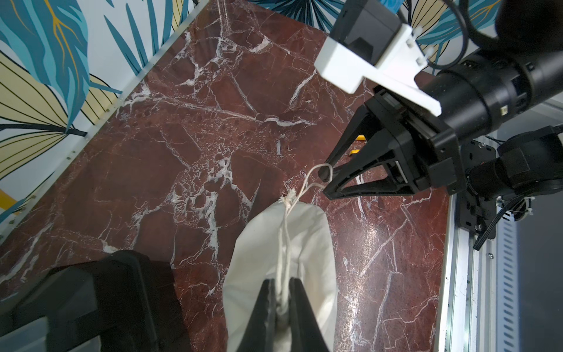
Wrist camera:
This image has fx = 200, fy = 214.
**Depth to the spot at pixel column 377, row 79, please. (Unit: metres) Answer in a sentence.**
The camera sees the spot at pixel column 377, row 79 at a depth of 0.129 m.

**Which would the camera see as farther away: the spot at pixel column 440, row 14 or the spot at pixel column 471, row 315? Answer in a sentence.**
Given the spot at pixel column 440, row 14 and the spot at pixel column 471, row 315, the farther one from the lens is the spot at pixel column 440, row 14.

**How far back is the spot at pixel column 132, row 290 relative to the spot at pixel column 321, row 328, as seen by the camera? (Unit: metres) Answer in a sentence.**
Taking the spot at pixel column 321, row 328 as the reference, the spot at pixel column 132, row 290 is farther away by 0.097 m.

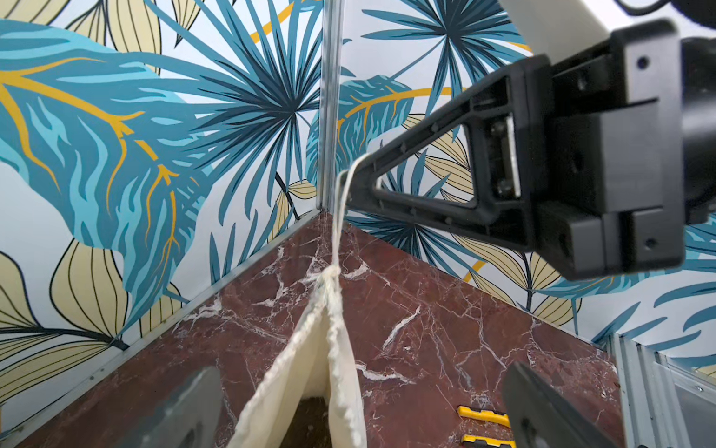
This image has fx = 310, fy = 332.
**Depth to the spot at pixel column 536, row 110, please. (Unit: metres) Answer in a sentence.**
The camera sees the spot at pixel column 536, row 110 at a depth of 0.107 m.

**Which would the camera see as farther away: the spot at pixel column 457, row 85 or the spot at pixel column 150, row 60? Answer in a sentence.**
Given the spot at pixel column 457, row 85 and the spot at pixel column 150, row 60, the farther one from the lens is the spot at pixel column 457, row 85.

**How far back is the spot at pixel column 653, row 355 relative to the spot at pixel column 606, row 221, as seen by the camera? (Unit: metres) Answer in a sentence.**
Taking the spot at pixel column 606, row 221 as the reference, the spot at pixel column 653, row 355 is farther away by 0.540 m.

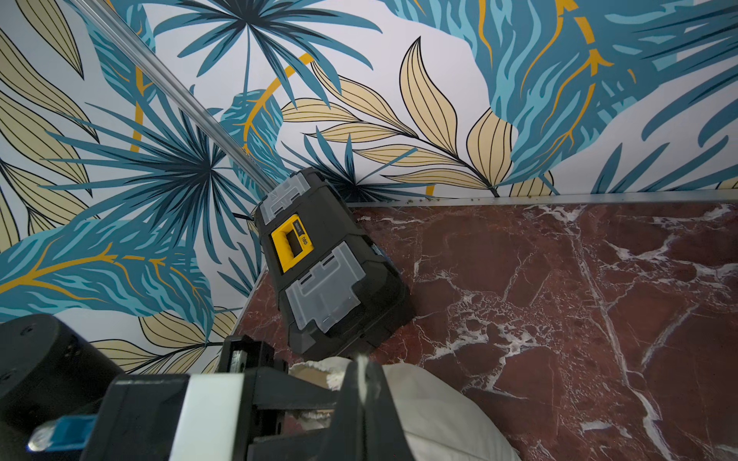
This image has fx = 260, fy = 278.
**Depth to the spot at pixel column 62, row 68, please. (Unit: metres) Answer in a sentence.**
The camera sees the spot at pixel column 62, row 68 at a depth of 0.480 m.

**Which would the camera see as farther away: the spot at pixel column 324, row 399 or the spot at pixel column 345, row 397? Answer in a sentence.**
Given the spot at pixel column 324, row 399 and the spot at pixel column 345, row 397, the farther one from the lens is the spot at pixel column 324, row 399.

